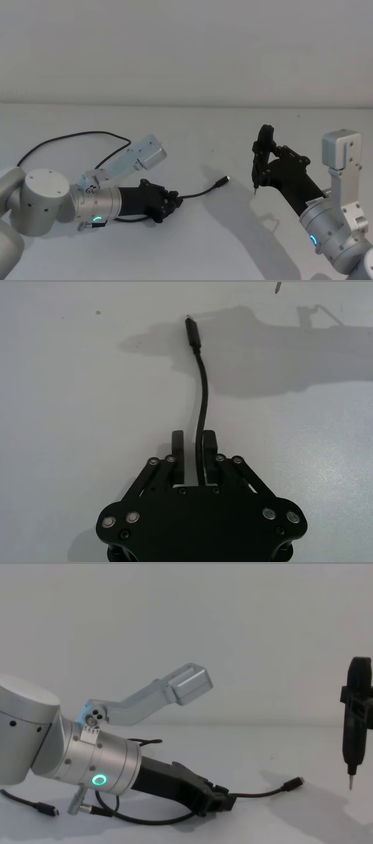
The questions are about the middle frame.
Taking depth into account, what's the distance between the point at 278,304 and the point at 126,379 (centimeters)? Reply in plain English.
Answer:
My estimate is 19 cm.
Estimate the camera's range to the point at 37,480. Give it in centimeters. Reply in plain English.
Answer:
Depth: 18 cm.
For the point at 278,304 and the point at 140,533, whose distance to the camera is larger? Reply in plain English.
Answer:
The point at 278,304 is the farther one.
Which is farther out, the point at 151,340 or the point at 360,422? Reply in plain English.
Answer:
The point at 151,340, I'd say.
